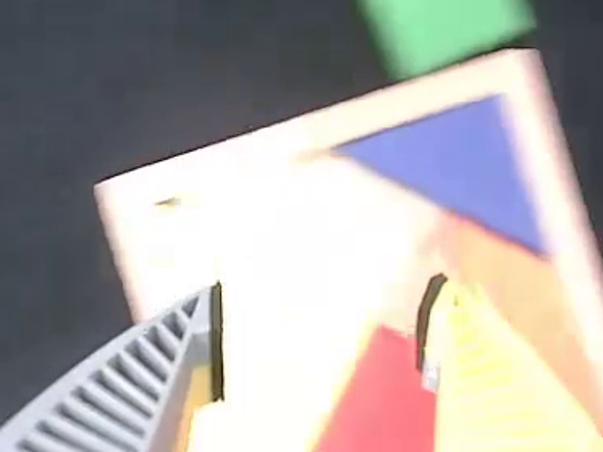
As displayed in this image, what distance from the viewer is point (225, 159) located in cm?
20.4

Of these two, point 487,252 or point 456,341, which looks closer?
point 456,341

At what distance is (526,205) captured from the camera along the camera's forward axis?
212 mm

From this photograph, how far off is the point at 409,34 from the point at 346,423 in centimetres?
11.1

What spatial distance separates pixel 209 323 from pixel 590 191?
0.142m

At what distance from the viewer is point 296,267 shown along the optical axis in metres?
0.206

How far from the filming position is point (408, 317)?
0.209 m

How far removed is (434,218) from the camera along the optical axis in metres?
0.210

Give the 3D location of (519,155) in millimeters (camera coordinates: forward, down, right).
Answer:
(212, -20, 62)

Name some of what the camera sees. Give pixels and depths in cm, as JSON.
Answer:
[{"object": "tray", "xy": [141, 221], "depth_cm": 20.2}, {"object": "red triangle", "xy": [361, 439], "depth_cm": 20.8}]

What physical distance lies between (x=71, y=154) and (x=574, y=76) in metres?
0.145

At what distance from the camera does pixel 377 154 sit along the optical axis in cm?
20.8

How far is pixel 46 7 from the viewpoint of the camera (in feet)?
0.660

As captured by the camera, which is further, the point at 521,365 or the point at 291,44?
the point at 291,44

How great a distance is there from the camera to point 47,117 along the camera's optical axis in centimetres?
20.1

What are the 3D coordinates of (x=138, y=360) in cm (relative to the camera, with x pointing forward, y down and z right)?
(11.0, 2.0, -2.4)

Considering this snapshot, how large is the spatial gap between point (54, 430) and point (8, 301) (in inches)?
4.65

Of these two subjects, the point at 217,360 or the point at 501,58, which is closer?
the point at 217,360
